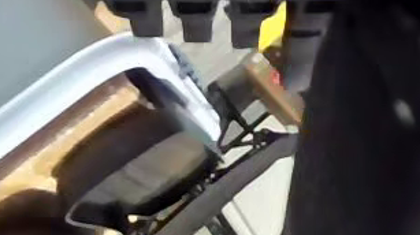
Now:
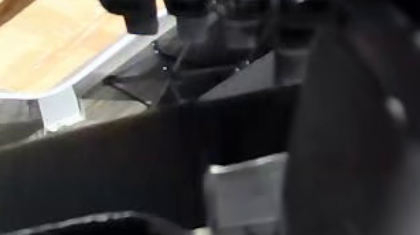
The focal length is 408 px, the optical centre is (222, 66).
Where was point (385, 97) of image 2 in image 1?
on the gripper
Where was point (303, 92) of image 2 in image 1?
on the gripper
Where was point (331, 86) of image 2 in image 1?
on the gripper
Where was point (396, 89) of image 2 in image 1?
on the gripper
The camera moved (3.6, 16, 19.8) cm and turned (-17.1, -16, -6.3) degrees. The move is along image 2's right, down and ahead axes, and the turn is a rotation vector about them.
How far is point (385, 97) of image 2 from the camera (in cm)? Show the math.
Same point in image 1: it moves with the camera, so can't triangulate
Estimated depth ≈ 4.7 cm
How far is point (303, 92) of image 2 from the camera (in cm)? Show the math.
Same point in image 1: it moves with the camera, so can't triangulate
Estimated depth ≈ 6.6 cm
